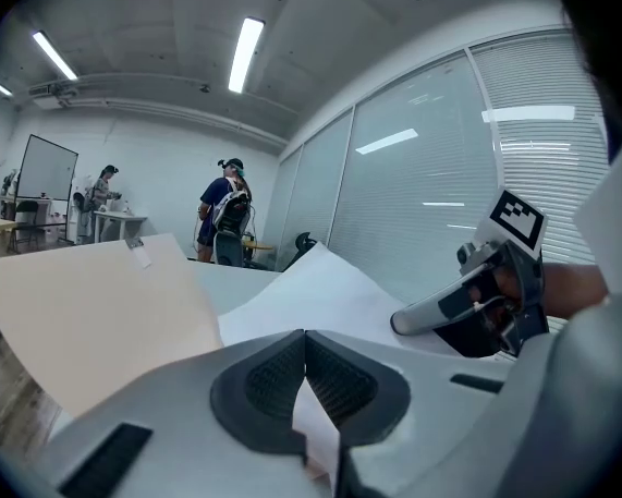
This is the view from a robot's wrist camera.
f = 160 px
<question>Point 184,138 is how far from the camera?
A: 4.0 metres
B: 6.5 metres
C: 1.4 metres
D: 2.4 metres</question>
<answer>D</answer>
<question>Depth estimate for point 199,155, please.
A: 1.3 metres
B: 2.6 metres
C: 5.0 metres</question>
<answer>B</answer>
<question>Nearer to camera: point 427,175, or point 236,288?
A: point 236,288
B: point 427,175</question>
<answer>A</answer>
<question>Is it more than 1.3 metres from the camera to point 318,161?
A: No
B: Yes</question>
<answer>B</answer>
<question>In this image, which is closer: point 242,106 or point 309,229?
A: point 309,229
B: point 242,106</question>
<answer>A</answer>
